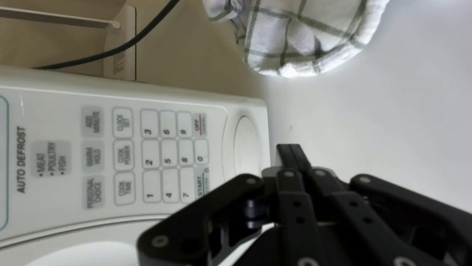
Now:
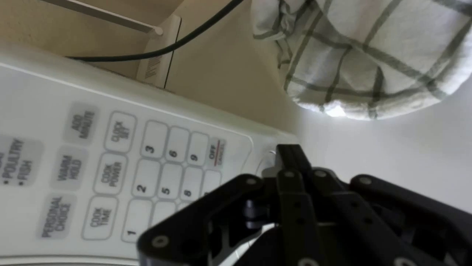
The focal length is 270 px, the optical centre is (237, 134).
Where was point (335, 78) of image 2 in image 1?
[284, 44]
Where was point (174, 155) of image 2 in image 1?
[168, 132]
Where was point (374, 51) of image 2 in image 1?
[306, 20]
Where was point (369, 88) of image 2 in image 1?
[311, 49]
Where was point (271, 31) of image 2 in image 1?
[224, 11]
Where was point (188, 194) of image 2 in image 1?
[185, 160]
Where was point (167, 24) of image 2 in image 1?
[122, 16]
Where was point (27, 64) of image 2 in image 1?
[41, 84]
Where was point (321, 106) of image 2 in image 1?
[278, 70]
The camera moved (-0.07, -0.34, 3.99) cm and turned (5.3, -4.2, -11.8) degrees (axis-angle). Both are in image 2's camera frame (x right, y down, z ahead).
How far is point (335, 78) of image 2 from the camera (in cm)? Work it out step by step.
Match in image 1: (284, 44)
Lens distortion: small
Corrected for the turn = (284, 44) rotated by (-5.3, 4.2, 11.8) degrees = (318, 83)
Shift in x = 318 - 335 = -17 px
Pixels from centre = 318 - 237 = 81 px
Depth = (focal length * move right - pixels from centre * move ahead) / shift = (270 * (-0.07) - 81 * 3.99) / (-17) = (-18.9 - 323.19) / (-17) = -342.09 / (-17) = 20.1 cm
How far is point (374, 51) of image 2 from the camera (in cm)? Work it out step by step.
Match in image 1: (306, 20)
Lens distortion: small
Corrected for the turn = (306, 20) rotated by (-5.3, 4.2, 11.8) degrees = (344, 64)
Shift in x = 344 - 374 = -30 px
Pixels from centre = 344 - 237 = 107 px
Depth = (focal length * move right - pixels from centre * move ahead) / shift = (270 * (-0.07) - 107 * 3.99) / (-30) = (-18.9 - 426.93) / (-30) = -445.83 / (-30) = 14.9 cm
